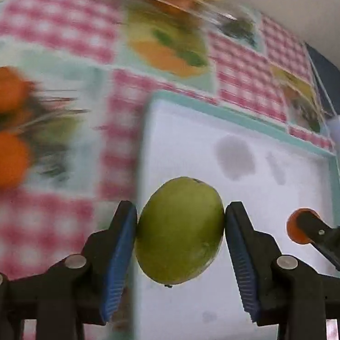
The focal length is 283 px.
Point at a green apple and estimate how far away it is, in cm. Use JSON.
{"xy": [180, 231], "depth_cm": 10.8}
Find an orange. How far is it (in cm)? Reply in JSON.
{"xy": [294, 228], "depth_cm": 24.3}
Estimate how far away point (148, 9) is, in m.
0.318
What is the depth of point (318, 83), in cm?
50.2
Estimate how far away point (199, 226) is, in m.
0.110
